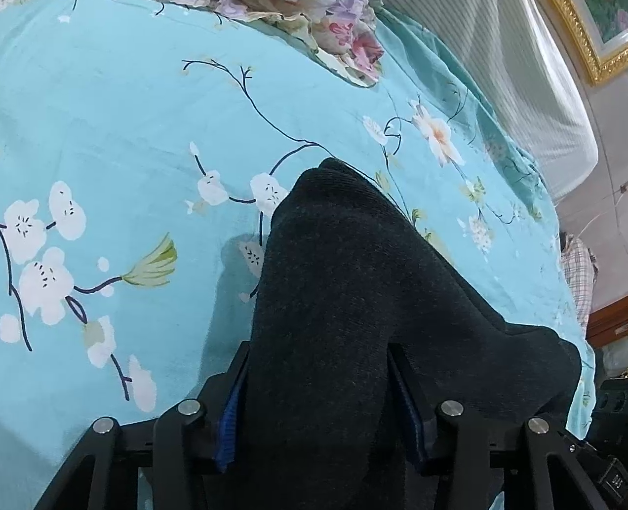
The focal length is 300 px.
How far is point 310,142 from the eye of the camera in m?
0.207

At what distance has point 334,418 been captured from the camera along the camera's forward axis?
0.076 meters

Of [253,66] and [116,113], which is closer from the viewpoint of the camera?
[116,113]

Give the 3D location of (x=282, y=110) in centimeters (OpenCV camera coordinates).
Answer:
(-2.4, -10.6, 20.3)

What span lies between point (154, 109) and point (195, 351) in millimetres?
131

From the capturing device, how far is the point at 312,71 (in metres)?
0.253

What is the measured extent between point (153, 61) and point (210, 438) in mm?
210

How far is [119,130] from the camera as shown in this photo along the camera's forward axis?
0.122 metres

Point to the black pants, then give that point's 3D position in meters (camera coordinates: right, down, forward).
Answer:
(350,334), at (0.011, 0.025, 0.091)

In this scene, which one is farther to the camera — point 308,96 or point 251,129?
point 308,96

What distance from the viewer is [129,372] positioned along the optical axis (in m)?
0.089

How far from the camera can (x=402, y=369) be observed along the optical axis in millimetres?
90

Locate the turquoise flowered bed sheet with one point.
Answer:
(80, 137)

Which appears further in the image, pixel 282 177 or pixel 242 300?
pixel 282 177

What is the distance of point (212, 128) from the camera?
15.9cm

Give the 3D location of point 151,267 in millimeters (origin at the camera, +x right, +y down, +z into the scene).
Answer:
(-67, 5, 112)

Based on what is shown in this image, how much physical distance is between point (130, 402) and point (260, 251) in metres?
0.094

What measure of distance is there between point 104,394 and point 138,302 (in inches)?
1.52

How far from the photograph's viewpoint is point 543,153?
0.611 meters
